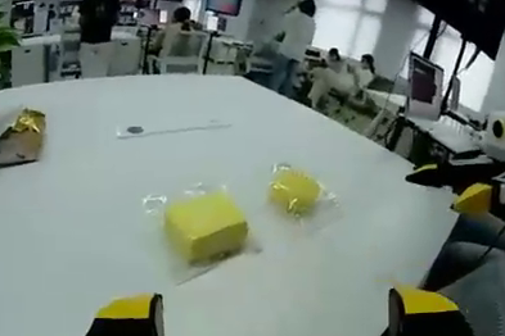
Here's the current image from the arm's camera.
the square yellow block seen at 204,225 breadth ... 0.098 m
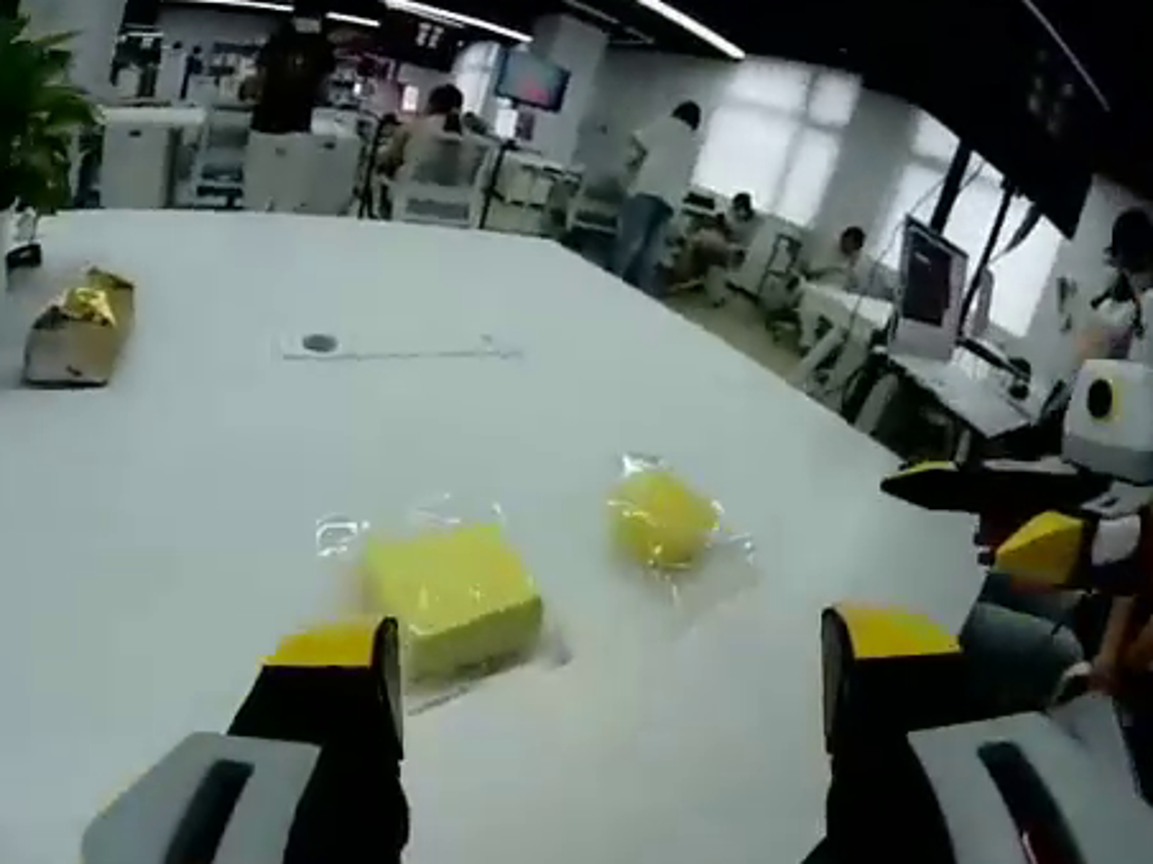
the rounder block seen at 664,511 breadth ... 0.083 m
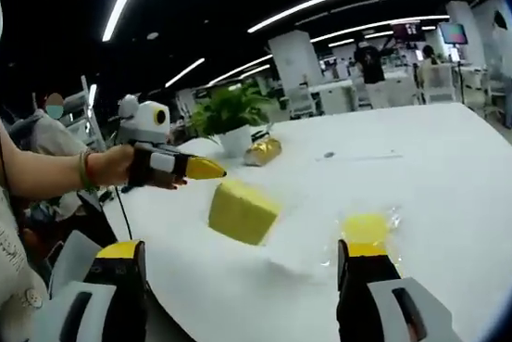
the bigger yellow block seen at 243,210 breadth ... 0.081 m
